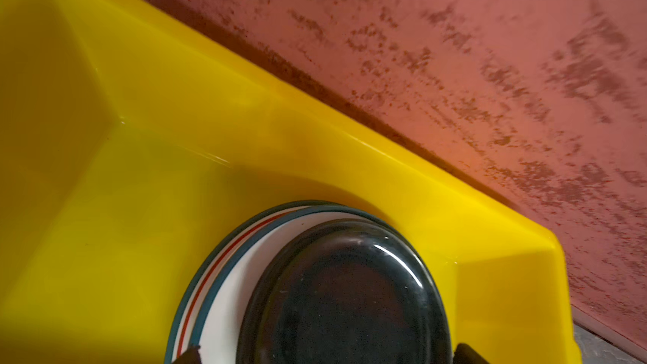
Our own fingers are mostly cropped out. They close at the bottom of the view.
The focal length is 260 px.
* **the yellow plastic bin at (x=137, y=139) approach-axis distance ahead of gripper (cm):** 12.5
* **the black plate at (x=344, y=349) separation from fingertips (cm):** 7.9
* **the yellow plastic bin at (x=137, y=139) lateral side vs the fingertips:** left
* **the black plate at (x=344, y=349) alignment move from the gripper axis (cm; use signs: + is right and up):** 1.2, -5.9
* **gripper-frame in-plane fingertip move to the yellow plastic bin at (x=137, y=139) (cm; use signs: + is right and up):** -13.3, 5.1
